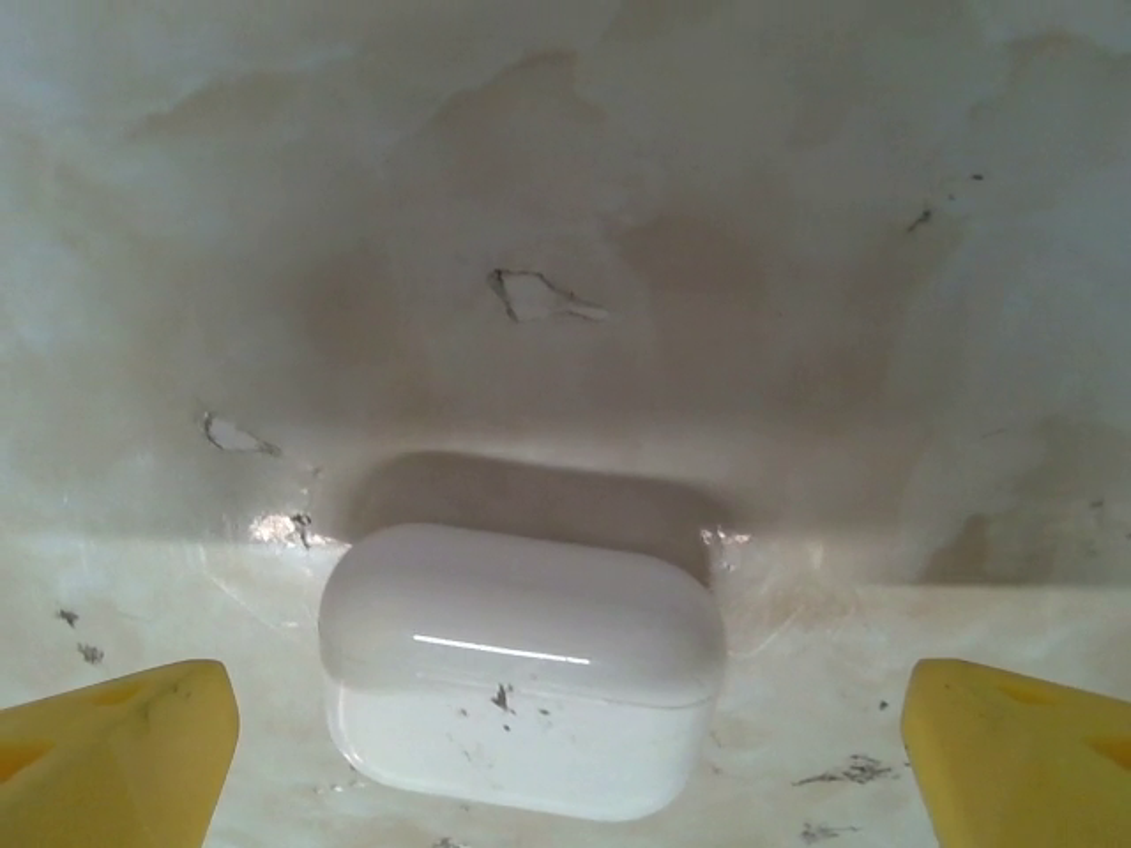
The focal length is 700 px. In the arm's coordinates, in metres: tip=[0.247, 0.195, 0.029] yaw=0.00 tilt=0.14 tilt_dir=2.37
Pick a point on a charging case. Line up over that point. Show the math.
Charging case: pixel (522, 663)
Spot straight below the gripper: (573, 671)
Offset right in the picture ≈ -0.007 m
Offset up in the picture ≈ 0.000 m
Picture right, in the arm's axes = (cos(yaw), sin(yaw)) = (cos(0.00), sin(0.00)) = (1.000, 0.000)
Picture up, in the arm's axes = (-sin(yaw), cos(yaw)) = (0.000, 1.000)
Move = offset right × picture right + offset up × picture up = -0.007 × (1.000, 0.000) + 0.000 × (0.000, 1.000) = (-0.007, 0.000) m
New position = tip + move = (0.247, 0.195) + (-0.007, 0.000) = (0.240, 0.195) m
Length of the move = √((-0.007)² + 0.000²) = 0.007 m
Lined up to begin with (within 0.02 m)? 0.007 < 0.02, so yes
